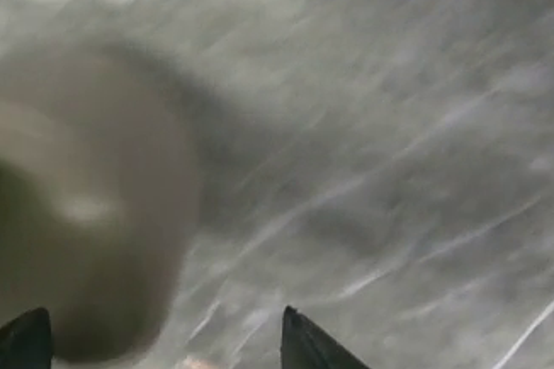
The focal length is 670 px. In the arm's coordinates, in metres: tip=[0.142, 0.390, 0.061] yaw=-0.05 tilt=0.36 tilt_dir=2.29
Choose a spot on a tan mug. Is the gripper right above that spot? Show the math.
Tan mug: pixel (24, 189)
Spot straight below the gripper: (208, 223)
Error right in the image: about -0.038 m
Error up in the image: about 0.021 m
Image right, in the arm's axes = (cos(yaw), sin(yaw)) = (cos(-0.05), sin(-0.05)) = (0.999, -0.050)
Image up, in the arm's axes = (-sin(yaw), cos(yaw)) = (0.050, 0.999)
Move = error right * image right + error up * image up = -0.038 * (0.999, -0.050) + 0.021 * (0.050, 0.999) = (-0.037, 0.023) m
New position = tip + move = (0.142, 0.390) + (-0.037, 0.023) = (0.105, 0.413) m
Distance to move = sqrt((-0.037)^2 + 0.023^2) = 0.044 m
Lined up (within 0.02 m)? 0.044 >= 0.02, so no
